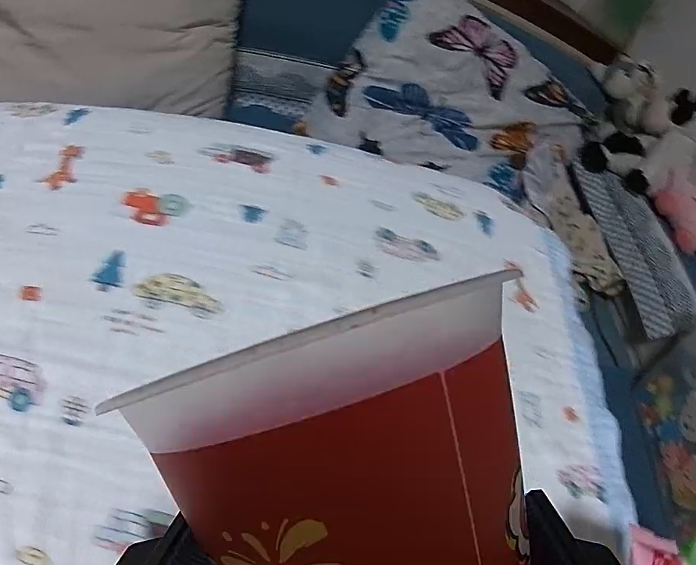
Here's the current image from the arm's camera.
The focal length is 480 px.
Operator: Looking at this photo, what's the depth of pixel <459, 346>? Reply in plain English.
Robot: The estimated depth of pixel <459, 346> from the camera is 75 millimetres.
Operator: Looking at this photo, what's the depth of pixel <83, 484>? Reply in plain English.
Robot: The estimated depth of pixel <83, 484> from the camera is 185 millimetres.
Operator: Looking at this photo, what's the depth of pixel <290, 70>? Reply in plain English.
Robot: The estimated depth of pixel <290, 70> from the camera is 1015 millimetres.
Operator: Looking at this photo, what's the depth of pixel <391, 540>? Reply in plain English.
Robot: The estimated depth of pixel <391, 540> from the camera is 70 millimetres.
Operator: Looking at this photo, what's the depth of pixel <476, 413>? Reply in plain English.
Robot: The estimated depth of pixel <476, 413> from the camera is 77 millimetres.
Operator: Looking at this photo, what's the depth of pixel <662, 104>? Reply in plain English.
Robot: The estimated depth of pixel <662, 104> from the camera is 972 millimetres.
